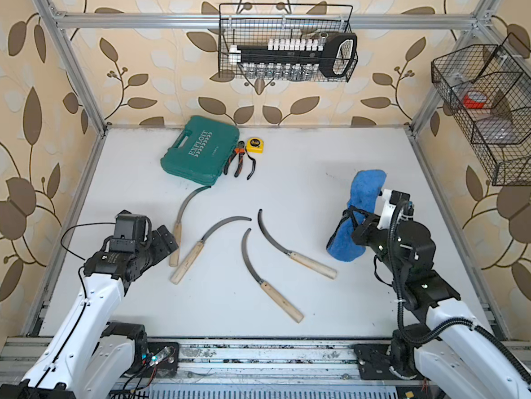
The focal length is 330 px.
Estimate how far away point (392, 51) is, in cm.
102.7
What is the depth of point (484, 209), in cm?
93.5
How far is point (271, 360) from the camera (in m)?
0.763
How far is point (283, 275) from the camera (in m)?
0.881
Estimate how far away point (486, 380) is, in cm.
48.5
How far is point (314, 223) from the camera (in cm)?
96.8
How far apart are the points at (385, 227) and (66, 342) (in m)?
0.628
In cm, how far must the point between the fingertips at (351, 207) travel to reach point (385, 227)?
10.8
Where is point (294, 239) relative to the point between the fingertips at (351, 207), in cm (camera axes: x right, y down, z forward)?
-12.2, 11.0, 11.8
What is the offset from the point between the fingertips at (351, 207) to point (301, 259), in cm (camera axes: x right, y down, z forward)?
-10.7, 15.5, 8.3
